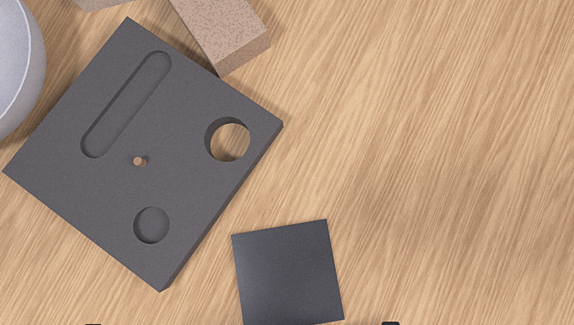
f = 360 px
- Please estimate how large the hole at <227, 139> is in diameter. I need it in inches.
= 1.5
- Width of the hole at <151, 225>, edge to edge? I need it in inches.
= 1.2
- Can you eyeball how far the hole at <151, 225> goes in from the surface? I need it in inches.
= 0.3
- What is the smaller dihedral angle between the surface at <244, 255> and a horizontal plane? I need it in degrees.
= 0
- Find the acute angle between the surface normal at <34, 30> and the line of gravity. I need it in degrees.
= 84
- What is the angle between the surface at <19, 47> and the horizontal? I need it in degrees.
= 0
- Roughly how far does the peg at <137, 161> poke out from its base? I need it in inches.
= 0.3
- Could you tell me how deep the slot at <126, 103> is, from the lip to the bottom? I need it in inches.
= 0.2
